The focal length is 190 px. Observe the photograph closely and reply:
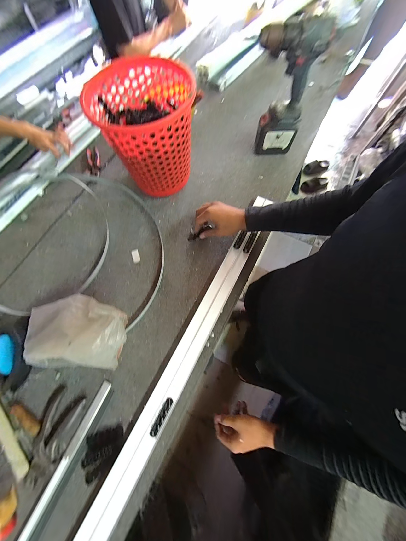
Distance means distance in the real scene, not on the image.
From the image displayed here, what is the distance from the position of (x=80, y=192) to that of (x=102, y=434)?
0.719 meters

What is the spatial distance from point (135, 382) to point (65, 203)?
0.627m

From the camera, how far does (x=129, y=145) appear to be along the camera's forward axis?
1.409 ft

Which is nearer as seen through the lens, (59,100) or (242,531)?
(242,531)

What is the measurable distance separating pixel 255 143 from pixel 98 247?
2.174ft

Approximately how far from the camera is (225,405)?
1423mm

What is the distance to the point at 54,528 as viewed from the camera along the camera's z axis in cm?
40.8

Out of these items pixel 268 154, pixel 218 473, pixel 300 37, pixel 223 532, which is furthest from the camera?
pixel 218 473

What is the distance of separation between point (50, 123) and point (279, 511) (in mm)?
2552

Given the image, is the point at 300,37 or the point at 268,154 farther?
the point at 268,154

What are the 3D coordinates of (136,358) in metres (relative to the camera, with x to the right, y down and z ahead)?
(-0.175, 0.230, 0.486)

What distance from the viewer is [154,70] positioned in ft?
1.595

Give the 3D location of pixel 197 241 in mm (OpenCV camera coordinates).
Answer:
(-17, -89, 568)

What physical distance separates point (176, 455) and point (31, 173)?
2.047 metres

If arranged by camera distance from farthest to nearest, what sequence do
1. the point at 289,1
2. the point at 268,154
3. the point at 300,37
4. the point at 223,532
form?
the point at 223,532, the point at 289,1, the point at 268,154, the point at 300,37

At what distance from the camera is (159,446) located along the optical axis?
0.418 meters

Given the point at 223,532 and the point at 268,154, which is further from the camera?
the point at 223,532

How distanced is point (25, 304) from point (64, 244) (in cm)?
20.1

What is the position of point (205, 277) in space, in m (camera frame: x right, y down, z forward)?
(0.008, 0.020, 0.537)

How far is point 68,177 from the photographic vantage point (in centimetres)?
59.0

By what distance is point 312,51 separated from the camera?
442 mm

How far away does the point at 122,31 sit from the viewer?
2.669ft

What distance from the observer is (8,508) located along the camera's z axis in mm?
386
